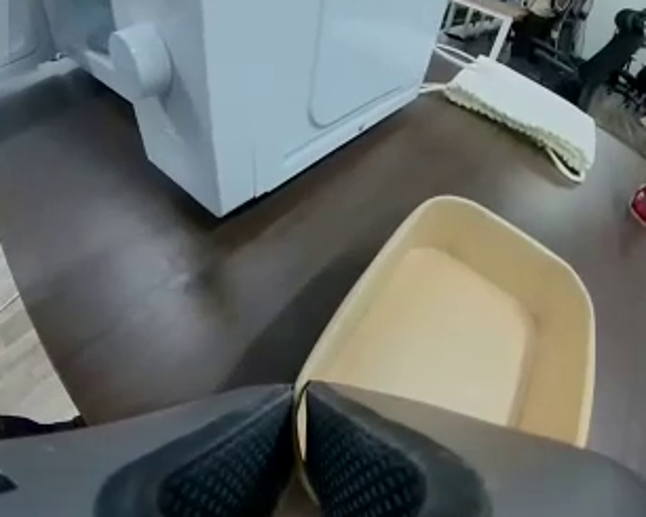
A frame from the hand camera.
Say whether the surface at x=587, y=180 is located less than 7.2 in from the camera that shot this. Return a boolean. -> false
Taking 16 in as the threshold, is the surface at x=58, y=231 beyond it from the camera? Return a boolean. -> false
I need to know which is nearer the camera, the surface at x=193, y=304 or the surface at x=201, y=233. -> the surface at x=193, y=304
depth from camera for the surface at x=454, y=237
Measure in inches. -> 7.0 in
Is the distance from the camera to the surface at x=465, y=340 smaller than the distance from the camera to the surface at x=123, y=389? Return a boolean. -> false
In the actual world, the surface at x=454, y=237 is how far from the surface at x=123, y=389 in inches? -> 7.8 in
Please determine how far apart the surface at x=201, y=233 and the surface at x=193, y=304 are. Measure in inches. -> 2.1 in
